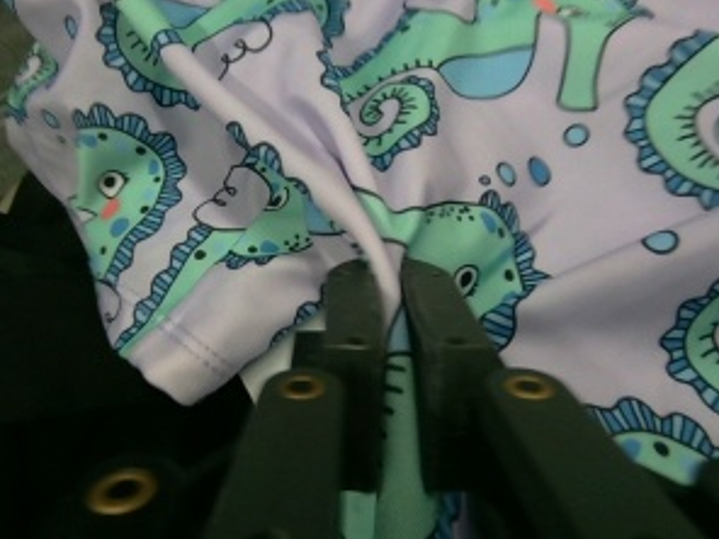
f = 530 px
Prompt: From this vantage point, how far off is point (333, 229) in mm?
Response: 111 millimetres

Prompt: How far do you reckon point (299, 416) is from the shirt at (606, 219) in mm?
Response: 77 millimetres

Prompt: How long would a straight line from point (302, 78) to point (227, 132) be in mm?
Response: 24 millimetres

Prompt: Depth of the shirt at (606, 219) from the viewer in mm?
Response: 108 millimetres

Prompt: How far from the camera would you say point (299, 416) is in mm?
Response: 65 millimetres

